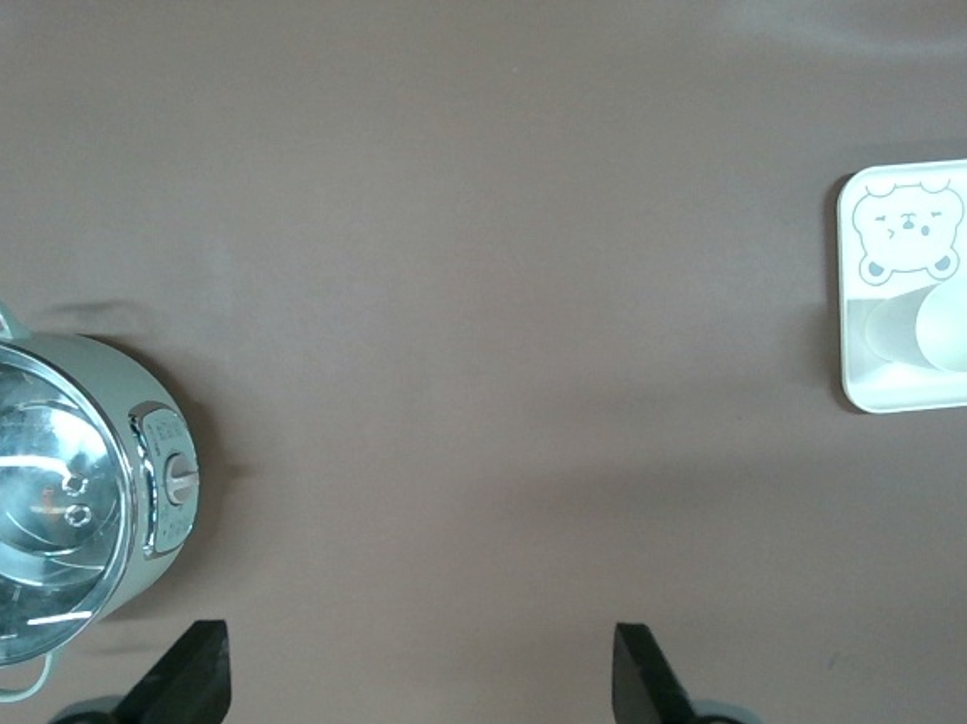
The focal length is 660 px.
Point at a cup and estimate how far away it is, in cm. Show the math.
Pixel: (957, 324)
Edge pixels: (929, 287), (929, 367)
Apparent span = 367 - 287 = 80 px
Actual span ≈ 6.4 cm
Depth = focal length * actual span / apparent span = 660 * 6.4 / 80 = 52.8 cm
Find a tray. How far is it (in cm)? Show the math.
Pixel: (925, 388)
Edge pixels: (915, 164), (915, 409)
Apparent span = 409 - 164 = 245 px
Actual span ≈ 22.2 cm
Depth = focal length * actual span / apparent span = 660 * 22.2 / 245 = 59.8 cm
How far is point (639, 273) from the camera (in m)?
0.591
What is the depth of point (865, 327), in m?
0.594
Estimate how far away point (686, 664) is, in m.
0.623
